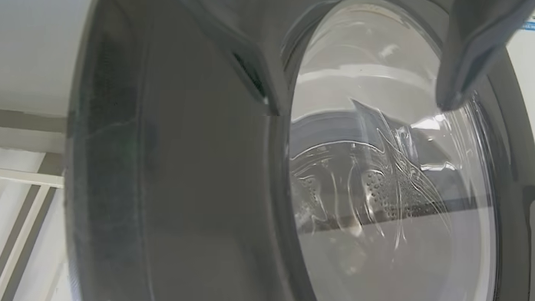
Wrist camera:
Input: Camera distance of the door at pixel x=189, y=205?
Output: 0.12 meters
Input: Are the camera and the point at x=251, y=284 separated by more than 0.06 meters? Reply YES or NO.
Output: YES
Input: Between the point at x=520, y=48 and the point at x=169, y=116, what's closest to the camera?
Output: the point at x=169, y=116
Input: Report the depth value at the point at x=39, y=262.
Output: 1.45 meters
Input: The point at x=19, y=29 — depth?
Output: 1.09 meters
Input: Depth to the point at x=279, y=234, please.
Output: 0.13 meters
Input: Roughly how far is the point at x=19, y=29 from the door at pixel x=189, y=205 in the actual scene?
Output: 1.18 meters
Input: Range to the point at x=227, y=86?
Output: 0.13 meters
